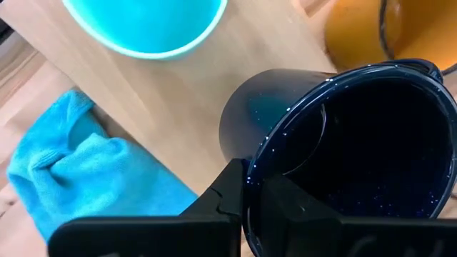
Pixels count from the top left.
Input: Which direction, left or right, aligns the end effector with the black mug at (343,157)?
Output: right
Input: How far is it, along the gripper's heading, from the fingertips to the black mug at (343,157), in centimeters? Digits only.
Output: 4.0
